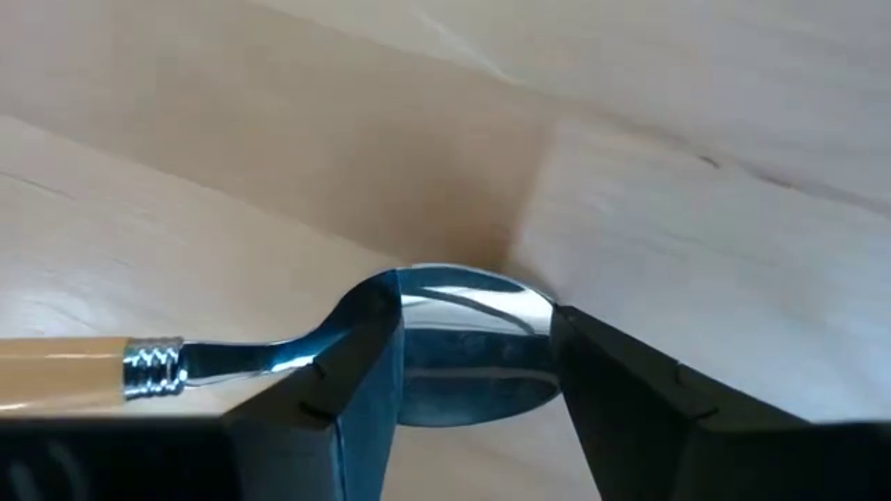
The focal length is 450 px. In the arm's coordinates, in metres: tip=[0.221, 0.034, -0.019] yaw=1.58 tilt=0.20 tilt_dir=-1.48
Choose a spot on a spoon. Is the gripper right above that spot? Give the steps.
Spoon: at (460, 341)
Where the gripper would land: (486, 324)
Error right in the picture ≈ -0.005 m
Error up in the picture ≈ -0.001 m
Picture right, in the arm's axes = (cos(yaw), sin(yaw)) = (cos(1.58), sin(1.58)) = (-0.009, 1.000)
Picture up, in the arm's axes = (-sin(yaw), cos(yaw)) = (-1.000, -0.009)
Move = error right × picture right + error up × picture up = -0.005 × (-0.009, 1.000) + (-0.001) × (-1.000, -0.009) = (0.001, -0.005) m
Goal = tip + move = (0.221, 0.034) + (0.001, -0.005) = (0.222, 0.029) m
Length of the move = √(0.001² + (-0.005)²) = 0.005 m
Lined up (within 0.02 m)? 0.005 < 0.02, so yes
